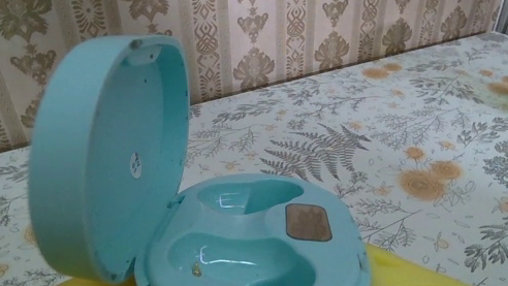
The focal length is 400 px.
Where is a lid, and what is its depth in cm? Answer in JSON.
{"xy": [112, 126], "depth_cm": 7.3}
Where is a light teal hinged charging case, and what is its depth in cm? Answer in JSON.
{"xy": [249, 264], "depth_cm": 7.0}
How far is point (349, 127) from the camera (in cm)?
50.6
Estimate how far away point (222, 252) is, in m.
0.072
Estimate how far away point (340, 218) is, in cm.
7.9
